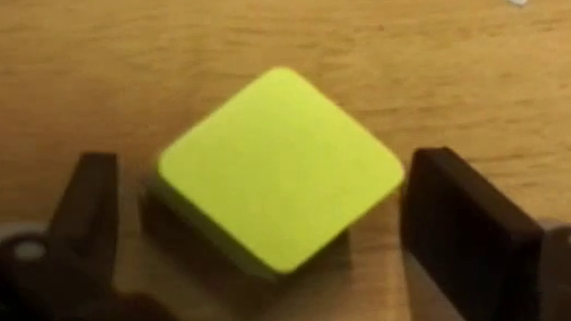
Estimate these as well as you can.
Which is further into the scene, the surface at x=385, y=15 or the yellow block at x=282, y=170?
The surface at x=385, y=15 is more distant.
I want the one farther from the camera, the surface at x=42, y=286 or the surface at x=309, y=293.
The surface at x=309, y=293 is farther.
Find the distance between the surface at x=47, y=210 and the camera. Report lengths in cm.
It's about 17.6 centimeters away.
